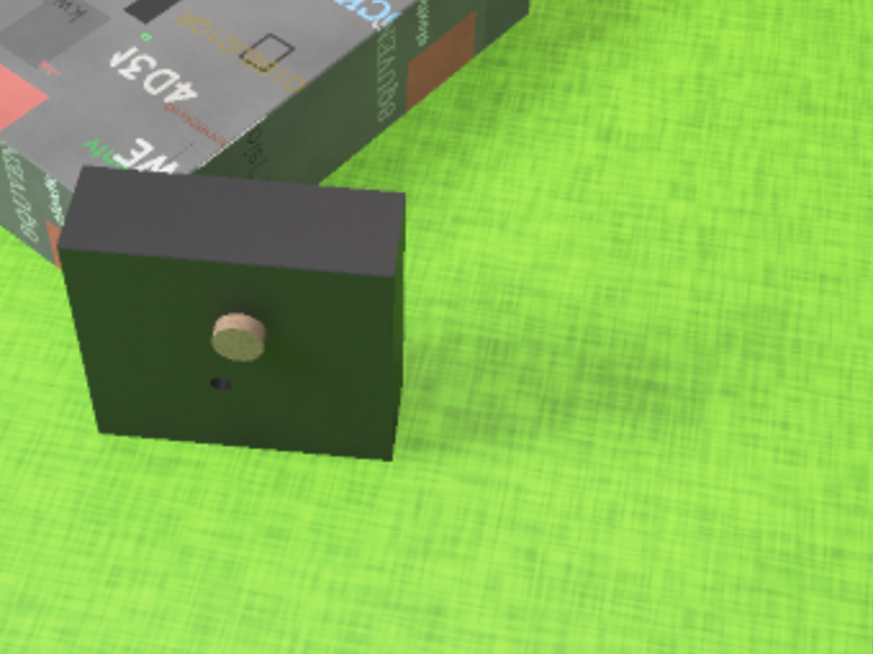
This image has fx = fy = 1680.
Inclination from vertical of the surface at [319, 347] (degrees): 0°
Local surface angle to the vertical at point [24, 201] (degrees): 0°
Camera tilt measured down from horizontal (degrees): 52°
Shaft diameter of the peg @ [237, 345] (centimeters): 2 centimetres
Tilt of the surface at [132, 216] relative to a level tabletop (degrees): 0°
